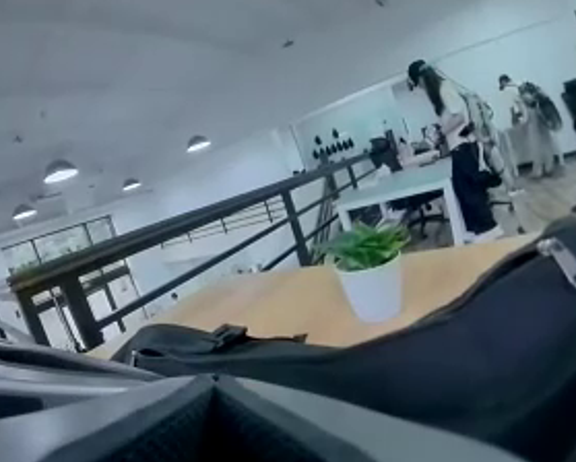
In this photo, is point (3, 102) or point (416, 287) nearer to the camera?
point (416, 287)

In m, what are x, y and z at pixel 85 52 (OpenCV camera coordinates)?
(-2.552, -2.408, 3.181)

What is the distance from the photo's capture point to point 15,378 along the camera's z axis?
0.267 ft

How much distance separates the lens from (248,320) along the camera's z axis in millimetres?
660

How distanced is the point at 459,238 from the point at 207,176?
505.5cm

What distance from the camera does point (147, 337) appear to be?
29.2cm

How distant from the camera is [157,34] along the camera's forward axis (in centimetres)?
361.6

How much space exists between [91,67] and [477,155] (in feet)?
15.502

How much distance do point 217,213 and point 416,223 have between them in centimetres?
276.3

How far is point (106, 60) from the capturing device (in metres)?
3.578

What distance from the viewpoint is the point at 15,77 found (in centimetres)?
283.7

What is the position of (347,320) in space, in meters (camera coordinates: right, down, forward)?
(0.107, 0.155, 0.542)

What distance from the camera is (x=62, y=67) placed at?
3.204 m

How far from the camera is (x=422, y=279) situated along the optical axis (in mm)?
608

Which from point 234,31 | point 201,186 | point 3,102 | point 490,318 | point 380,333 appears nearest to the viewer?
point 490,318

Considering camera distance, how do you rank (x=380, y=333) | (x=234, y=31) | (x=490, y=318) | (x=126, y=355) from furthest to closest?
(x=234, y=31), (x=380, y=333), (x=126, y=355), (x=490, y=318)

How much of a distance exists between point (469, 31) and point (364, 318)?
572.0cm

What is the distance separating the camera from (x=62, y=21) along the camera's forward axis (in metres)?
2.486

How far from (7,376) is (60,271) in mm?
844

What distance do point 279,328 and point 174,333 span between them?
304 mm

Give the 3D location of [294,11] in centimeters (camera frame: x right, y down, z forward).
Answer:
(23.8, -346.1, 439.4)

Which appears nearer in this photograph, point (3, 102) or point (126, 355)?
point (126, 355)

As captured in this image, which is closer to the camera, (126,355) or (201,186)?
(126,355)
